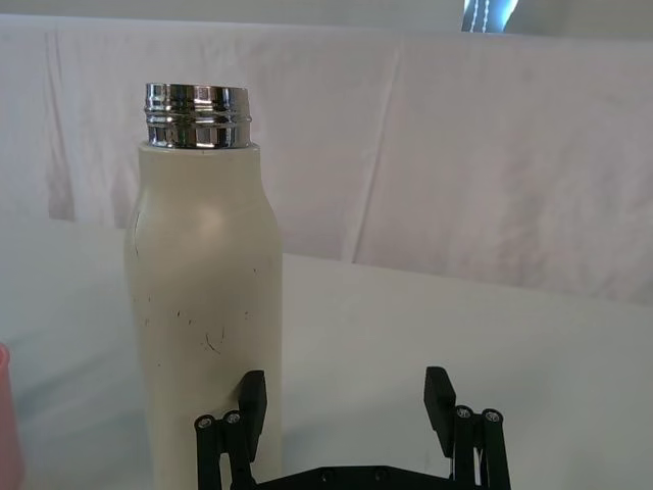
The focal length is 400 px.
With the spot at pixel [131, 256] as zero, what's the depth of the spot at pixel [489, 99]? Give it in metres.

0.363

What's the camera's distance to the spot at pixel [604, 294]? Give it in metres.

0.565

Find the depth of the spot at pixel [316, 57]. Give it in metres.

0.540

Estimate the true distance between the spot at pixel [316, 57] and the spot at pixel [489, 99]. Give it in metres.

0.234

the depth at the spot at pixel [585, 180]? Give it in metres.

0.523

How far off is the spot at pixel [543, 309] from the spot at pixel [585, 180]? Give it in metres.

0.188

